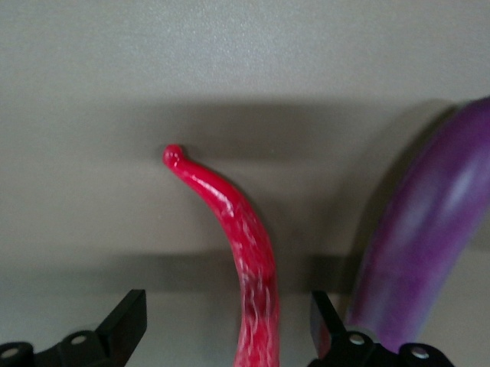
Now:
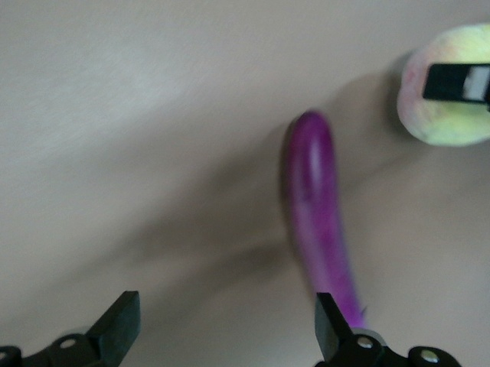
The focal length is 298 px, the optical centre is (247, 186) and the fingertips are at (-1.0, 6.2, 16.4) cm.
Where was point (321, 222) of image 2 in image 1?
[418, 266]
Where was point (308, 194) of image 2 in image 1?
[426, 219]
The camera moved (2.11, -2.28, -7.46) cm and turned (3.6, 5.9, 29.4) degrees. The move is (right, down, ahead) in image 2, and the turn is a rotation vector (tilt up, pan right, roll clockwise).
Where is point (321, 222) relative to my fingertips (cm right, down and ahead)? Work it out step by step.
Match in image 1: (418, 266)
Lens distortion: small
Corrected for the turn = (418, 266) rotated by (-3.6, -5.9, -29.4) degrees = (402, 197)
Parallax in x = 402 - 321 = 81 px
Pixels from centre = 402 - 247 = 155 px
Depth = (focal length * move right - pixels from centre * move ahead) / parallax = (298 * 2.11 - 155 * (-7.46)) / 81 = (628.78 - (-1156.3)) / 81 = 1785.08 / 81 = 22.0 cm
Right of the camera = (x - centre x) * depth / focal length = (321 - 247) * 22.0 / 298 = 5.5 cm
Down from the camera = (y - centre y) * depth / focal length = (222 - 186) * 22.0 / 298 = 2.7 cm
From the fingertips = (right, down, depth) - fingertips = (5.5, 2.7, 22.0) - (-1.0, 6.2, 16.4) = (6.5, -3.5, 5.6) cm
Is that point where the fingertips would close? no
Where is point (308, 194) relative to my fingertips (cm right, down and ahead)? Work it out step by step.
Match in image 1: (426, 219)
Lens distortion: small
Corrected for the turn = (426, 219) rotated by (-3.6, -5.9, -29.4) degrees = (386, 155)
Parallax in x = 386 - 308 = 78 px
Pixels from centre = 386 - 247 = 139 px
Depth = (focal length * move right - pixels from centre * move ahead) / parallax = (298 * 2.11 - 139 * (-7.46)) / 78 = (628.78 - (-1036.94)) / 78 = 1665.72 / 78 = 21.4 cm
Right of the camera = (x - centre x) * depth / focal length = (308 - 247) * 21.4 / 298 = 4.4 cm
Down from the camera = (y - centre y) * depth / focal length = (194 - 186) * 21.4 / 298 = 0.6 cm
From the fingertips = (right, down, depth) - fingertips = (4.4, 0.6, 21.4) - (-1.0, 6.2, 16.4) = (5.4, -5.6, 5.0) cm
Is that point where the fingertips would close? no
